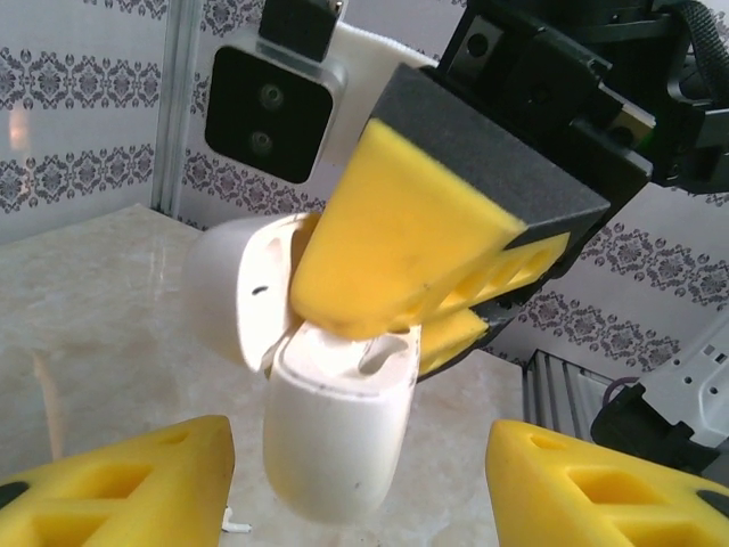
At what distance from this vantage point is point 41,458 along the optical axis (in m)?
0.35

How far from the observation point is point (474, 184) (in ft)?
0.25

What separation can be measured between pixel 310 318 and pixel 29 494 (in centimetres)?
4.7

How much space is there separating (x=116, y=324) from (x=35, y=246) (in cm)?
20.2

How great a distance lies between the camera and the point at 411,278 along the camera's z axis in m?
0.07

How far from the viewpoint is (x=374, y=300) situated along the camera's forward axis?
76mm

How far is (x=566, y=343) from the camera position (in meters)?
0.72

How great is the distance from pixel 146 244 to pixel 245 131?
60.0cm

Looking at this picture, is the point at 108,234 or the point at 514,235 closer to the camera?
the point at 514,235

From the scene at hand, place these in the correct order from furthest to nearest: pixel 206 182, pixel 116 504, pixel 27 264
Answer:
pixel 206 182
pixel 27 264
pixel 116 504

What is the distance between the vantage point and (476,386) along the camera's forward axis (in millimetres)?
606

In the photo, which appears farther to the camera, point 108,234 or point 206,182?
point 206,182

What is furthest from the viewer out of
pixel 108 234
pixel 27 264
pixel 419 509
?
pixel 108 234

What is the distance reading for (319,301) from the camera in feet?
0.25

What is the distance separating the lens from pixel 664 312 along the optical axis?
66.3 centimetres

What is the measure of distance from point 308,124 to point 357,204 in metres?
0.09

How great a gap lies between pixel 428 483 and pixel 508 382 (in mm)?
251

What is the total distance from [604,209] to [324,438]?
7.3 centimetres

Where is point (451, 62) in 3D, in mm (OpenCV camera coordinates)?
(27, -61, 127)

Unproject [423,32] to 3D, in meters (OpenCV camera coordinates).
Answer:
(0.094, -0.348, 0.633)

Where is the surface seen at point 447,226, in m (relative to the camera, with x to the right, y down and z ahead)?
(0.015, -0.009, 0.075)

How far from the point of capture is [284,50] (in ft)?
0.48

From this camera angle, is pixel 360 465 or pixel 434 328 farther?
pixel 434 328
